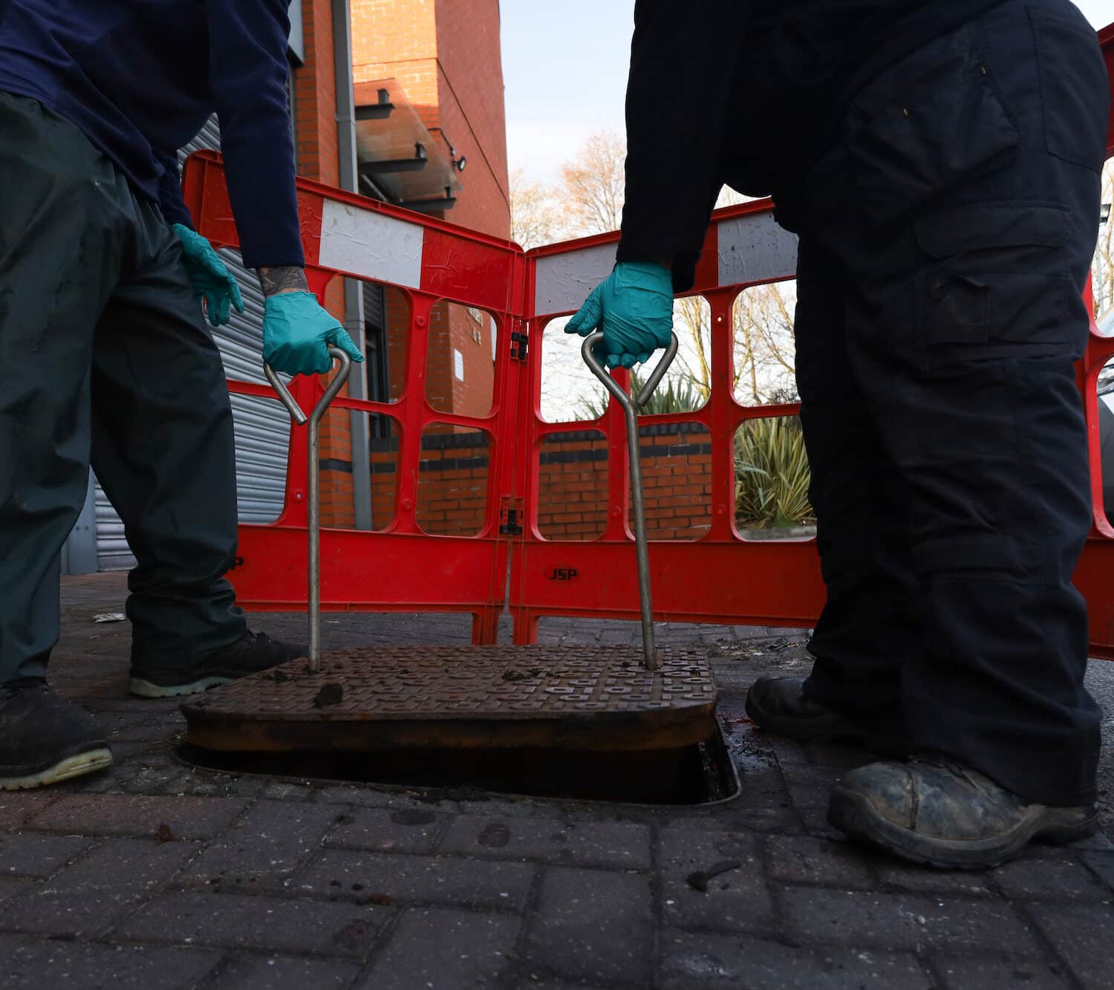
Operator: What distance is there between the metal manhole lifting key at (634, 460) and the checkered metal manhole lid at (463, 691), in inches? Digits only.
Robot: 14.8
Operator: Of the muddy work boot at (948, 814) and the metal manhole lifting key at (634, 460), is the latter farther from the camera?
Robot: yep
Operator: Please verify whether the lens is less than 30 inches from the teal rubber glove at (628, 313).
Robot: nope
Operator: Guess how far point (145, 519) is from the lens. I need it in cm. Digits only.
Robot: 174.2
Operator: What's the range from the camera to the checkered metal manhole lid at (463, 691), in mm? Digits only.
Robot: 1454
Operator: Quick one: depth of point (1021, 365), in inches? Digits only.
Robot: 47.5
